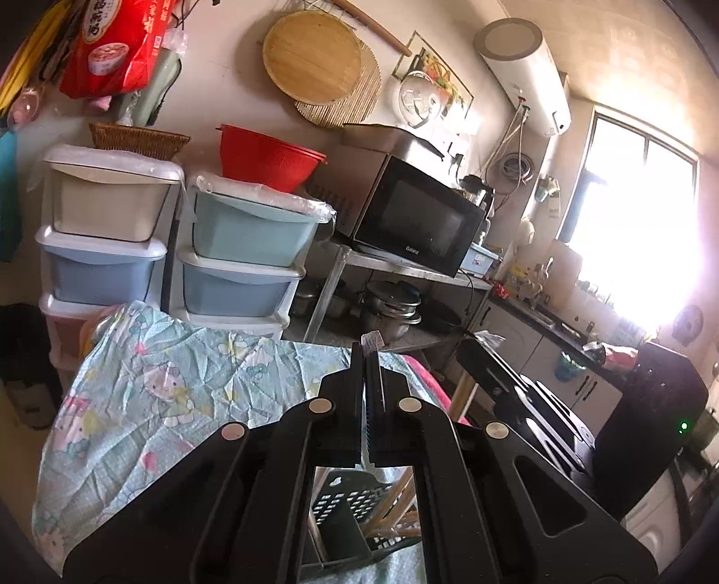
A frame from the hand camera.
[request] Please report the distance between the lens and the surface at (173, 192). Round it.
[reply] Roughly 0.47 m from the viewpoint.
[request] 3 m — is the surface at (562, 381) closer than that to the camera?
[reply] Yes.
